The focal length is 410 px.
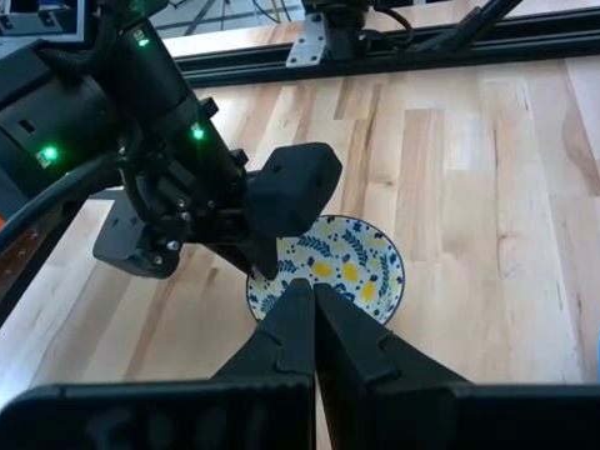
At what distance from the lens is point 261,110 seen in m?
0.559

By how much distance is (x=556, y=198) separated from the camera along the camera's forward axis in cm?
37.5

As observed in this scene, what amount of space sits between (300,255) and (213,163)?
139 millimetres

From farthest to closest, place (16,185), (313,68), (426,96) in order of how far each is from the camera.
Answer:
(313,68)
(426,96)
(16,185)

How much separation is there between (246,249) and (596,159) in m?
0.343

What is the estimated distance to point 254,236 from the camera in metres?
0.280

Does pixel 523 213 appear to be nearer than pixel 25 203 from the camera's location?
No

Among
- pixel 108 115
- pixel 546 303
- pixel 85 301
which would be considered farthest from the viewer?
pixel 85 301

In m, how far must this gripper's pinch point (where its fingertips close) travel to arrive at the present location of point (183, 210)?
0.147

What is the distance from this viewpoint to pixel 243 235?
0.265 metres

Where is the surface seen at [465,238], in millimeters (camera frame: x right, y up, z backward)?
(147, -12, -368)

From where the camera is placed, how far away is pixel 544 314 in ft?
1.024

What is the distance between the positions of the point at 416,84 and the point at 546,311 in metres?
0.324

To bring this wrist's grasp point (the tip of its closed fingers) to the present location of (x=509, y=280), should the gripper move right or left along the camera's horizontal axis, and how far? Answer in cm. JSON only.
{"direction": "right", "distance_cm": 16.5}

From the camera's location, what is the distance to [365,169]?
0.447m

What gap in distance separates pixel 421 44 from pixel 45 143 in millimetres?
490

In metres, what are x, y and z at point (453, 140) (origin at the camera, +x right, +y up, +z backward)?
(0.165, 0.091, -0.447)

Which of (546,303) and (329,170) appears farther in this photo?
(546,303)

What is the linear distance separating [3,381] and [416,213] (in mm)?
430

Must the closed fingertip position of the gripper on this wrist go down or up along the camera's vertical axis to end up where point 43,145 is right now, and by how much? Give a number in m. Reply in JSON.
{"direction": "up", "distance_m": 0.055}

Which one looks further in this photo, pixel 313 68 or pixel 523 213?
pixel 313 68

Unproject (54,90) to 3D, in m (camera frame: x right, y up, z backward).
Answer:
(-0.110, 0.060, -0.174)

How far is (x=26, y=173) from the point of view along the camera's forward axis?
166 millimetres

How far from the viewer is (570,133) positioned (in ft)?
1.374

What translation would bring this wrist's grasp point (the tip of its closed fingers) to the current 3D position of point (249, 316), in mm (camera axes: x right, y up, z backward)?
(-51, -63, -253)

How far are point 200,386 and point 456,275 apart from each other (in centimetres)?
34.3

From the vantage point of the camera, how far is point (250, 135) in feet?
1.737
